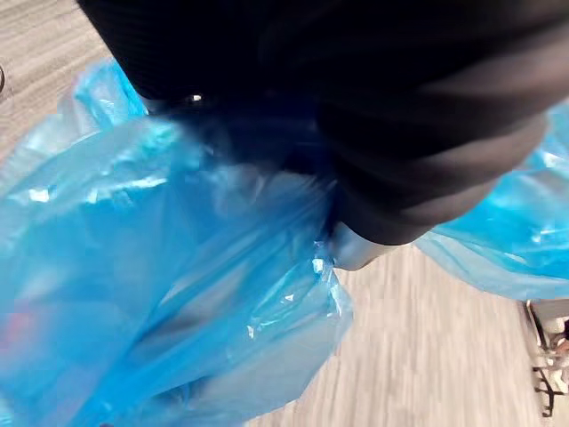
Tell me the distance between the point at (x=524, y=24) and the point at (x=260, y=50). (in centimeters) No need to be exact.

6

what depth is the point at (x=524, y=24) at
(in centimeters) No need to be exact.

4

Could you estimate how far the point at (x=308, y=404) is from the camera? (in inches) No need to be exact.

31

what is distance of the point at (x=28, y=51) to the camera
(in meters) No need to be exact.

0.57

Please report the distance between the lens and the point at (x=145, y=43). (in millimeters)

73

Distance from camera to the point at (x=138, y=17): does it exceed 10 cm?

No.

